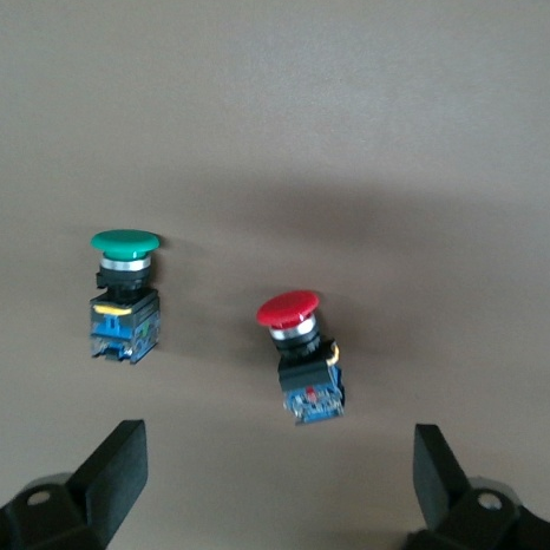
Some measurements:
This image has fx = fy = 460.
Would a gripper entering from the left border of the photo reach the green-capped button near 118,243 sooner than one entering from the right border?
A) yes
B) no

A)

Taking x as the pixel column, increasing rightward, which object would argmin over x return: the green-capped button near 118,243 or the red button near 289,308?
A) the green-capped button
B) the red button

A)

